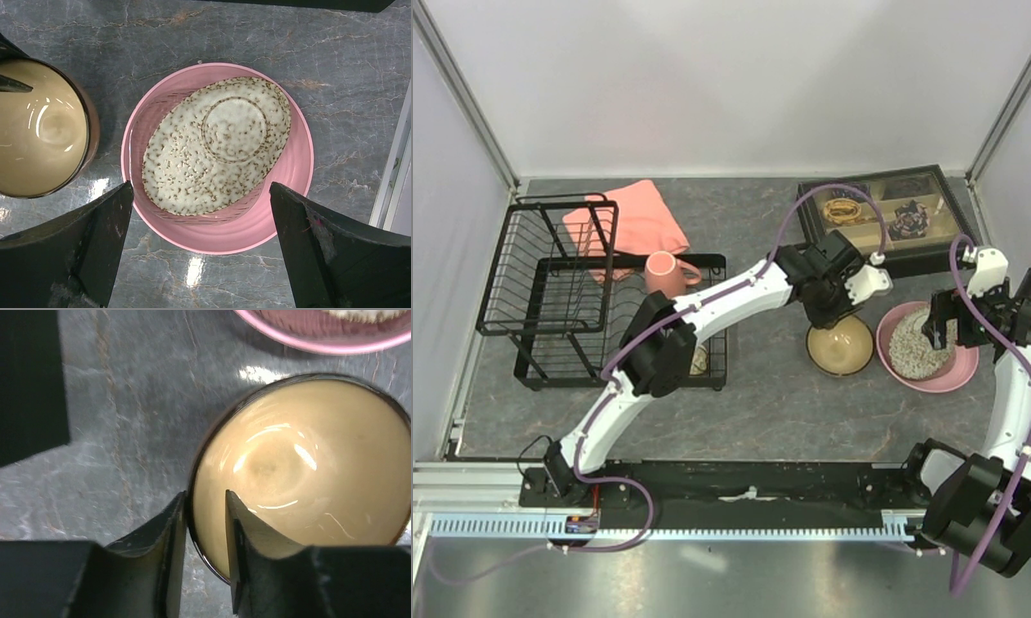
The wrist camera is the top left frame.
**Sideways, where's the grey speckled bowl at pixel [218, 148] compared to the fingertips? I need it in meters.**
right 0.017 m

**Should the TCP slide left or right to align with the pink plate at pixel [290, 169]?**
right

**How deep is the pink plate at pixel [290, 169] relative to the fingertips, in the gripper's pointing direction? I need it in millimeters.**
85 mm

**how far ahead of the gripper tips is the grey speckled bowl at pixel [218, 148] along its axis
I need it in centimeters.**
9.3 cm

